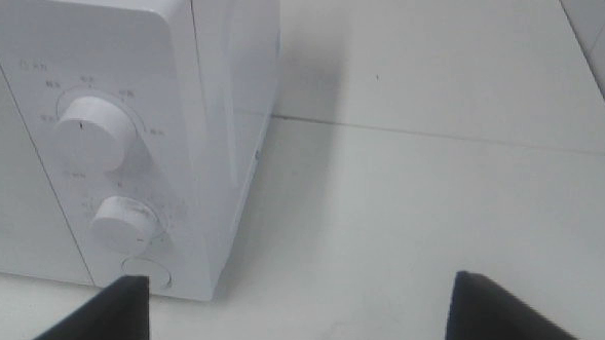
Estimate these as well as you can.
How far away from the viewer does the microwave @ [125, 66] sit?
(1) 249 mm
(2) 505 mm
(1) 249 mm
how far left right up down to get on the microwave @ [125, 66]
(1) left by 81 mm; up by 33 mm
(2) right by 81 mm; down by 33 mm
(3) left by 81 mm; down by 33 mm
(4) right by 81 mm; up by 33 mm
(1) left by 81 mm; up by 33 mm
